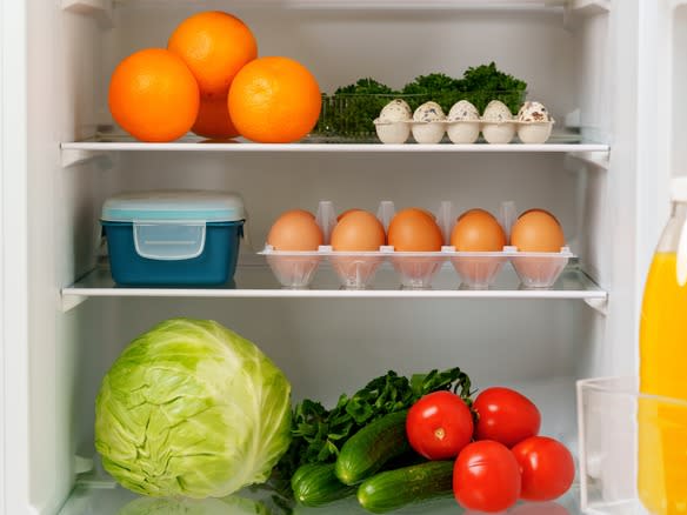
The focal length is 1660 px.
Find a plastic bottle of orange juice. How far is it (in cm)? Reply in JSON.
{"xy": [678, 348], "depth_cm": 101.8}
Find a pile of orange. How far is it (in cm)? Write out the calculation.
Pixel: (213, 86)
Endpoints: (109, 81), (319, 93)
Span in the image = √((319 - 109)² + (93 - 81)²) = 210 px
Actual span ≈ 17.0 cm
Depth = focal length · actual span / span in the image = 1660 · 17.0 / 210 = 134.4 cm
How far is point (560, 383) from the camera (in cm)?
153.3
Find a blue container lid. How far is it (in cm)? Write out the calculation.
Pixel: (174, 206)
Endpoints: (102, 207), (242, 206)
Span in the image = √((242 - 102)² + (207 - 206)²) = 140 px
Actual span ≈ 11.7 cm
Depth = focal length · actual span / span in the image = 1660 · 11.7 / 140 = 138.7 cm
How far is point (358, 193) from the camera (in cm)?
153.9
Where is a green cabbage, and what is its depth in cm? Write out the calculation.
Pixel: (192, 413)
Endpoints: (95, 425), (288, 401)
Span in the image = √((288 - 95)² + (425 - 401)²) = 194 px
Actual span ≈ 15.9 cm
Depth = focal length · actual span / span in the image = 1660 · 15.9 / 194 = 136.1 cm
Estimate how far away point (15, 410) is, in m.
1.301
